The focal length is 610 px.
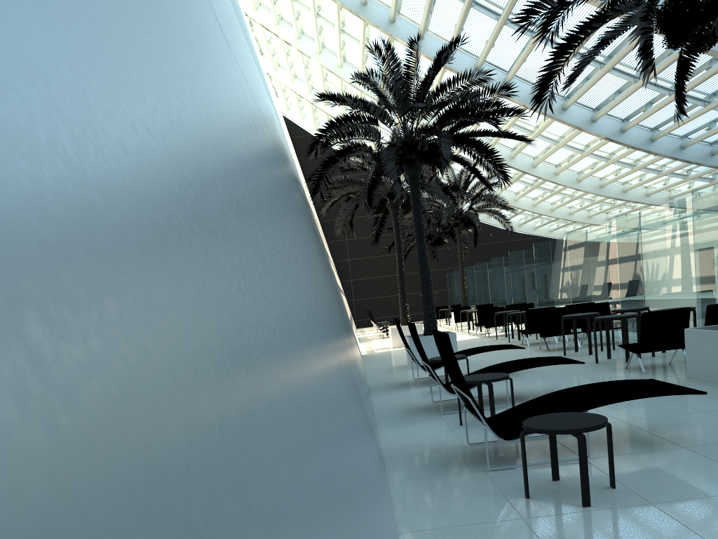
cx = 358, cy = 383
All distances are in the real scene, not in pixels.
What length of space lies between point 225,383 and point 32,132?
41cm

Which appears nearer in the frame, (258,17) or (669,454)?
(669,454)

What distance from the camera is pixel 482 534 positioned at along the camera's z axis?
12.2ft

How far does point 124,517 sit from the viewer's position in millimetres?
431

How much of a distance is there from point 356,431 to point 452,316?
79.0 feet

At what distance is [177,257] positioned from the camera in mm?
822

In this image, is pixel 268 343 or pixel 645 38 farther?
pixel 645 38

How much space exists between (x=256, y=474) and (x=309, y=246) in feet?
17.3

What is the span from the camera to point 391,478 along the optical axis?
5076 millimetres

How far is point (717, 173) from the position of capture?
21726mm

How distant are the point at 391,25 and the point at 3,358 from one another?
67.7 feet

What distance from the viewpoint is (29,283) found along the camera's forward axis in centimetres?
41

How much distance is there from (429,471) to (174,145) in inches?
172

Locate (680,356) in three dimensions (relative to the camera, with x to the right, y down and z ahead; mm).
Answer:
(5291, -436, 10060)

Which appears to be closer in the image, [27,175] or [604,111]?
[27,175]

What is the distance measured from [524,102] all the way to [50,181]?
66.8ft

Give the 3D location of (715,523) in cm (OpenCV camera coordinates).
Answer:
(203, 79, 347)

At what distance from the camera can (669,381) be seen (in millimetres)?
7987

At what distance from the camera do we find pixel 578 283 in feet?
50.7

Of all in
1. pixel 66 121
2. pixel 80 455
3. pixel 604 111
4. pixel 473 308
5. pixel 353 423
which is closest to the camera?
pixel 80 455

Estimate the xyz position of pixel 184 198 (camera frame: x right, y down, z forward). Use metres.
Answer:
(-0.28, -0.30, 1.00)

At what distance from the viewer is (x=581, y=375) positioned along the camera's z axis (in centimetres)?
937

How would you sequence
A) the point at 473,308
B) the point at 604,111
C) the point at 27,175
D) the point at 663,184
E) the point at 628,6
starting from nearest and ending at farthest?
the point at 27,175, the point at 628,6, the point at 604,111, the point at 663,184, the point at 473,308
